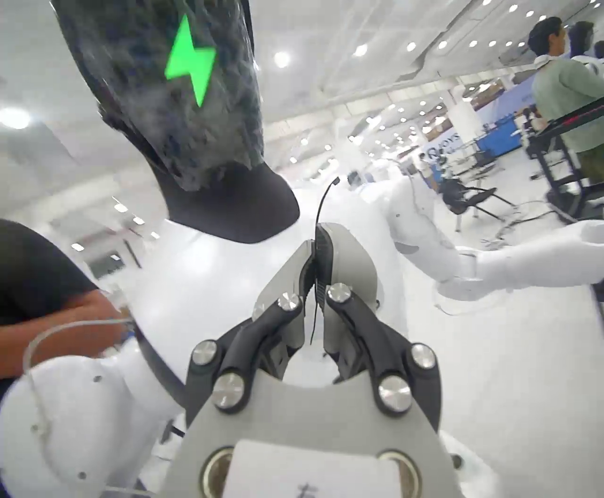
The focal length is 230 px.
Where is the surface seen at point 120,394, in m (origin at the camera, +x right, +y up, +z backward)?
(-0.180, -0.143, -0.187)

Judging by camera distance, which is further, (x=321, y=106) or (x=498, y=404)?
(x=321, y=106)

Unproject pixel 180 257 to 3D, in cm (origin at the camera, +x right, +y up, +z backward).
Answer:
(-13.4, -1.8, -22.0)

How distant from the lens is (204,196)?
23.4cm

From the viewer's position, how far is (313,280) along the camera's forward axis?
118mm

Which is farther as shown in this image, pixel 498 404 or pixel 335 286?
pixel 498 404

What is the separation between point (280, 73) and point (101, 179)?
3.95 m

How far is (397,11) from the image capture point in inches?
139.14

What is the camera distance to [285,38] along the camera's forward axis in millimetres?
3489

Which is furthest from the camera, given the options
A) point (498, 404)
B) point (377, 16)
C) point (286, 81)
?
point (286, 81)

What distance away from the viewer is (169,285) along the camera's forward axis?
0.21m

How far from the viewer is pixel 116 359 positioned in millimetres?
208

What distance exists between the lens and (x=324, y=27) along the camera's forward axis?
11.497 feet

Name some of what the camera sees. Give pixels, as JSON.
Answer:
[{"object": "black zip tie", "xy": [336, 180]}]

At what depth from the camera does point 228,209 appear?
23.5 centimetres

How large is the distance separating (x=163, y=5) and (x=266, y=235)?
193 mm

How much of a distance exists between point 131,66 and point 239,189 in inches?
5.14

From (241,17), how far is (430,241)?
41.1 cm
